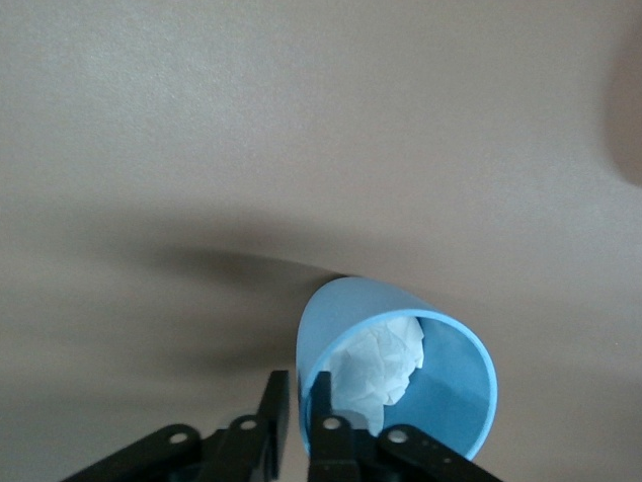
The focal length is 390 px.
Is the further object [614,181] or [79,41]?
[614,181]

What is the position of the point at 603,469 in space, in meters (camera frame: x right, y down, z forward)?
(0.251, 0.203, 0.342)

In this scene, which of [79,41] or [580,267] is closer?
[79,41]

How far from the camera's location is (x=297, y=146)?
0.22m

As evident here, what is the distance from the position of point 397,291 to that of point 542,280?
0.450ft

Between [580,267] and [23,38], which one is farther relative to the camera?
[580,267]

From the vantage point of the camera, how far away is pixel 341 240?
0.782ft

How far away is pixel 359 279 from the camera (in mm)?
234

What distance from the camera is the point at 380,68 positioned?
0.22 m

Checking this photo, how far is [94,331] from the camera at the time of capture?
0.21 metres

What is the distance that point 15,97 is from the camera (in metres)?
0.18

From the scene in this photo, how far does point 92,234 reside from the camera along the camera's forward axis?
0.20 metres

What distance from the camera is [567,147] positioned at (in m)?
0.26

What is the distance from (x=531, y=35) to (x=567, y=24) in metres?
0.03

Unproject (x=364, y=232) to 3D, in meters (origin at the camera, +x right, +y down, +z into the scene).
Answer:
(0.026, -0.005, 0.241)

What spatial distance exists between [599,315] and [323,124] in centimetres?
26.3

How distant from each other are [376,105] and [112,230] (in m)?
0.16

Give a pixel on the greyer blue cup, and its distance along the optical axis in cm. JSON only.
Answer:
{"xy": [449, 386], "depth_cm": 18.9}
